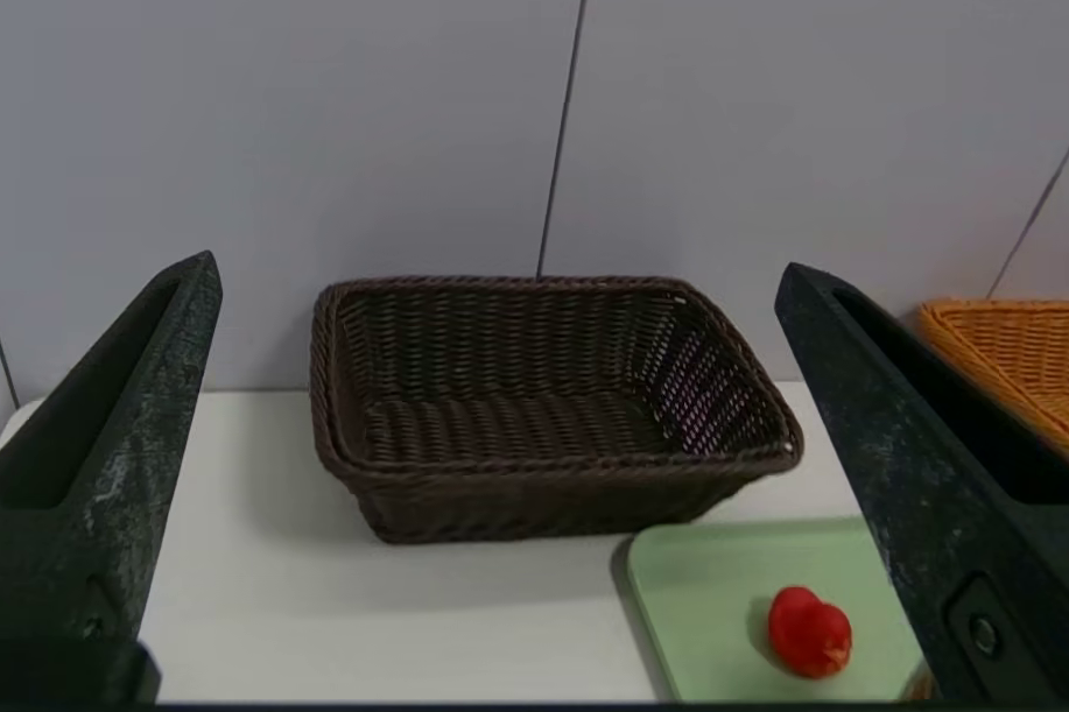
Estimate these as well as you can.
**Question:** Let's figure out how wide the brown basket located at x=546, y=407 is.
**Answer:** 186 millimetres

**Question:** Along its longest axis, how long is the brown basket located at x=546, y=407?
**Answer:** 295 millimetres

**Question:** Identify the one closer to the camera: the brown basket located at x=546, y=407 or the green tray located at x=705, y=570.
**Answer:** the green tray

